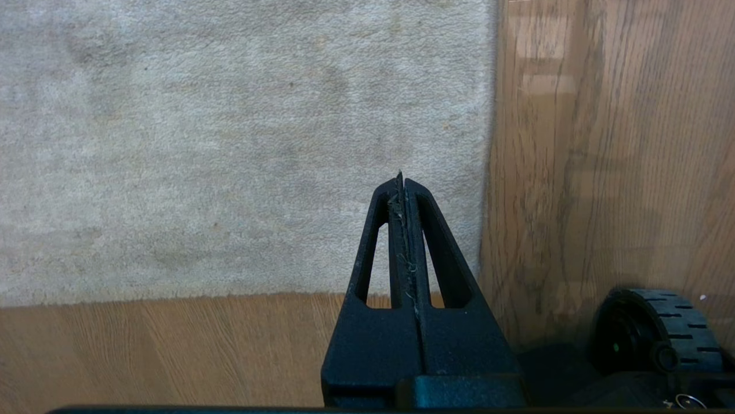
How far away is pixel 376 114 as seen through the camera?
43.0 centimetres

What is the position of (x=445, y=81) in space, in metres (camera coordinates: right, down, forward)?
(0.085, -0.137, 0.413)

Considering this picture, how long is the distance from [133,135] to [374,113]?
0.291 m

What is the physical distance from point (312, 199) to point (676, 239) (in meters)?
0.475

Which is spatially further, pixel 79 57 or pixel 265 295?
pixel 265 295

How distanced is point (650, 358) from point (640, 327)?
37 millimetres

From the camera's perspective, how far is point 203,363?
0.600 m

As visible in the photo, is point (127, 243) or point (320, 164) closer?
point (320, 164)

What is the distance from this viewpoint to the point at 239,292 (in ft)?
1.739

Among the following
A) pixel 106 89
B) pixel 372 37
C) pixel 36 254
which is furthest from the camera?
pixel 36 254

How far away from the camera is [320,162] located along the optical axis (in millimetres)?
453

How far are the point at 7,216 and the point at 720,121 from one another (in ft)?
3.001

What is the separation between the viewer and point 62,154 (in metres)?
0.471

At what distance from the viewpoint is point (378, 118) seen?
1.415 feet

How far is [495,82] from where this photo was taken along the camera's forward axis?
41.8 cm

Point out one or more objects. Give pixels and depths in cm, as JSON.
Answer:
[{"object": "rug", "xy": [228, 143], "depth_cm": 45.0}]

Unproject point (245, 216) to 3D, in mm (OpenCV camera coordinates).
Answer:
(-156, 12, 485)

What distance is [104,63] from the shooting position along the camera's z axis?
0.423 m
